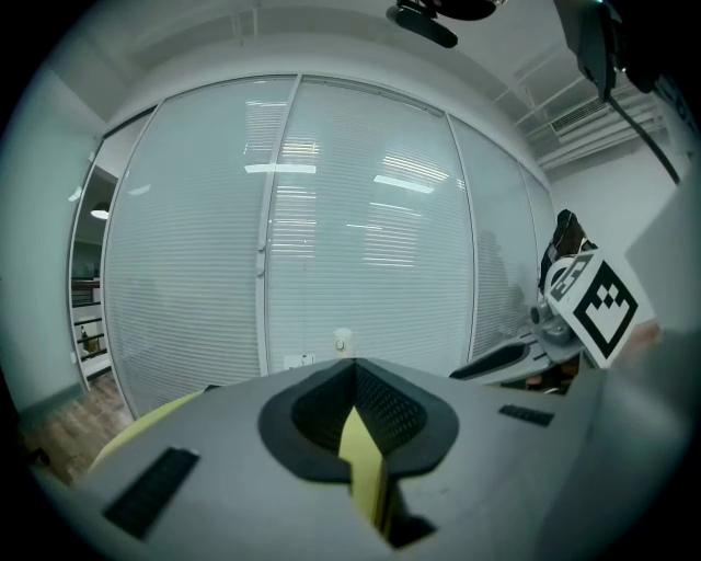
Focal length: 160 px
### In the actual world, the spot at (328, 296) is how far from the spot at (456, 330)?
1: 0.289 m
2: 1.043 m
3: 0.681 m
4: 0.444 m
3: 0.681 m

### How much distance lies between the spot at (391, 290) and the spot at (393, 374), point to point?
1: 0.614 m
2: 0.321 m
1: 0.614 m

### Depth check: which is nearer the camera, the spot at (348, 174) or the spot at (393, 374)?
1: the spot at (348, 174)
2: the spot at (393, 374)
2: the spot at (393, 374)

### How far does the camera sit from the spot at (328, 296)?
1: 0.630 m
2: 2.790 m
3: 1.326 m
1: 0.630 m

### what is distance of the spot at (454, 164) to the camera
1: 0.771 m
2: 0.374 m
1: 0.771 m

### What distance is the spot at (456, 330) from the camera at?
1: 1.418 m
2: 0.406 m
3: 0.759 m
3: 0.759 m

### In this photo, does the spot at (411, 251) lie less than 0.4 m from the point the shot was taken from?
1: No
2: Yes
1: No

